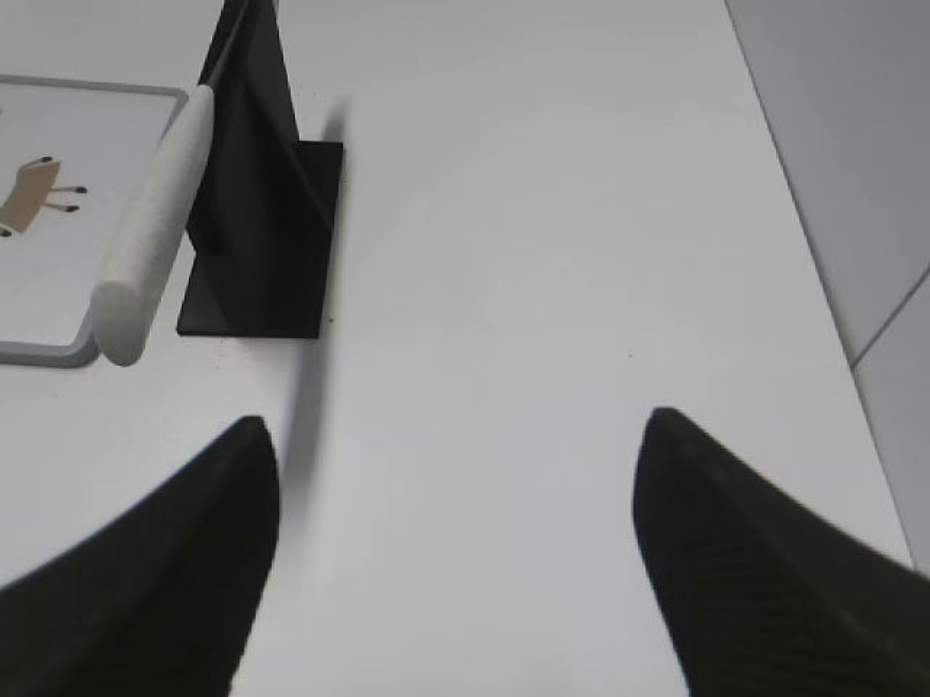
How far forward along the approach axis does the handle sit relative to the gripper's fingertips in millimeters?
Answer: 135
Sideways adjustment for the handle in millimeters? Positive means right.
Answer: -108
